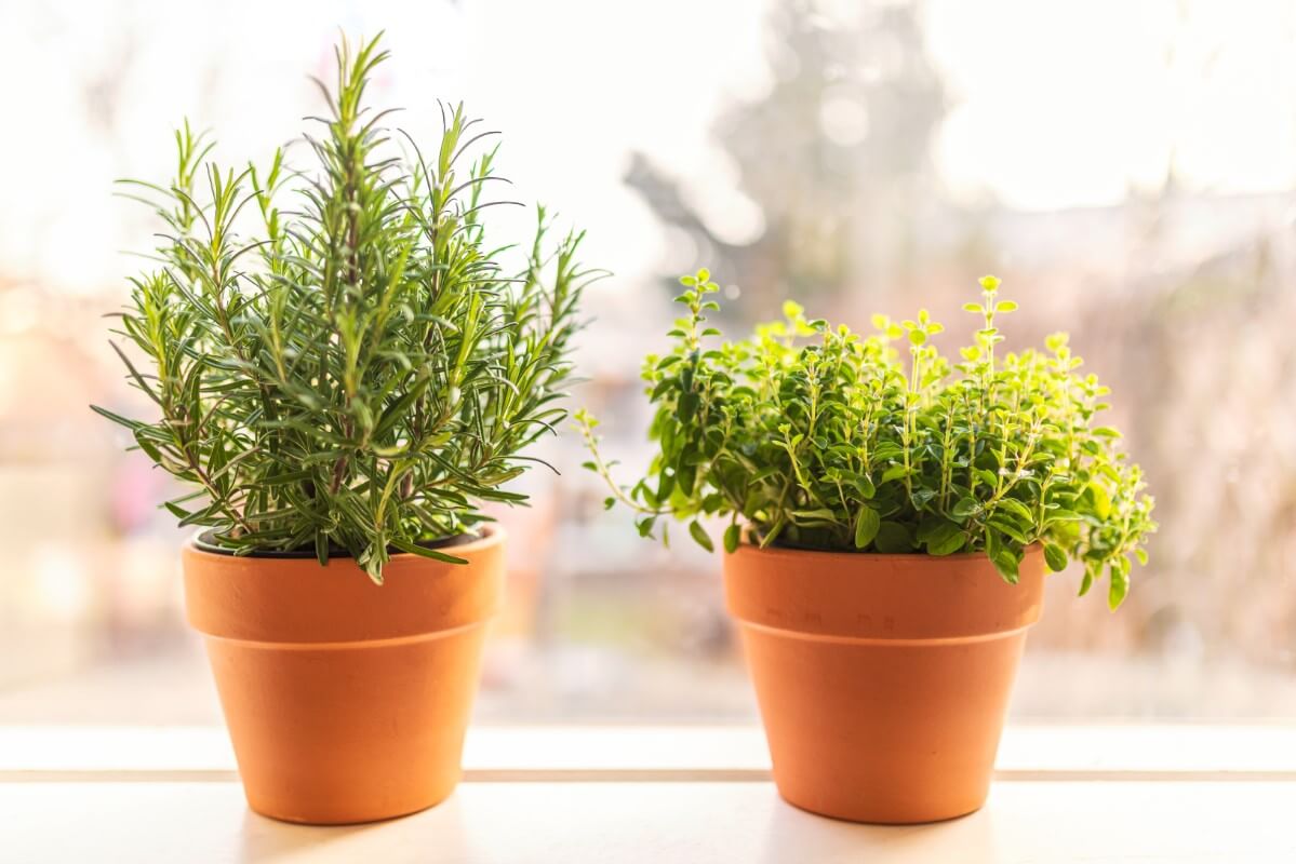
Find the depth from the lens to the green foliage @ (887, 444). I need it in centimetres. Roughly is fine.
54
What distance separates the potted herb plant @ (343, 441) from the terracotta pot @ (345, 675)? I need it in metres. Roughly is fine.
0.10
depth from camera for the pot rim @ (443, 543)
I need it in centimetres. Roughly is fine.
57
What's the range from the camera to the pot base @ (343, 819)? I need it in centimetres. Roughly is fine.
55
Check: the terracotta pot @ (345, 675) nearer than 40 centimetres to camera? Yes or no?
no
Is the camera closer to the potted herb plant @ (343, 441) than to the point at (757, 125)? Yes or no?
yes
